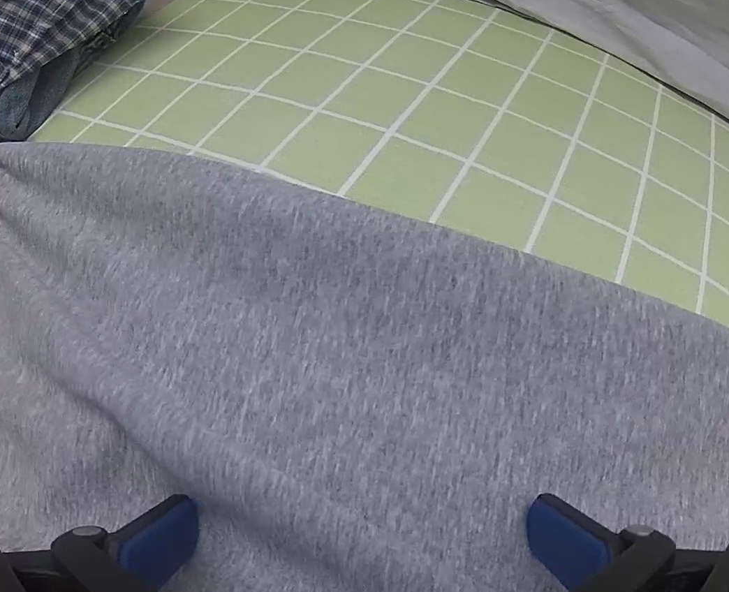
range to the point at <371, 489>:
127 mm
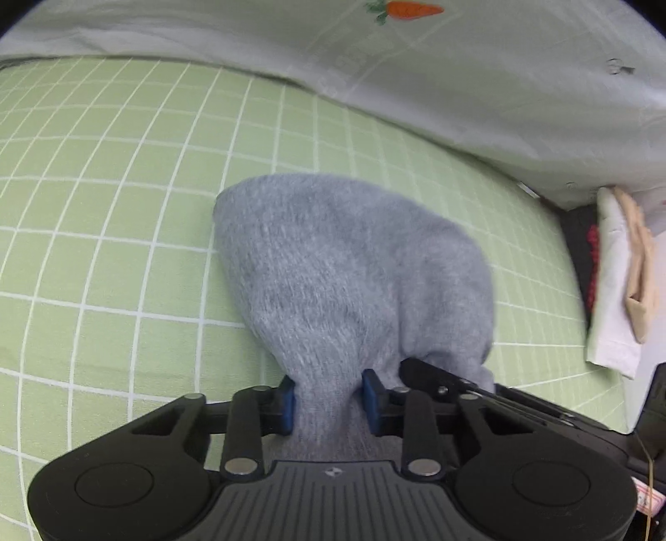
range to the point at <492, 82>:
249 mm
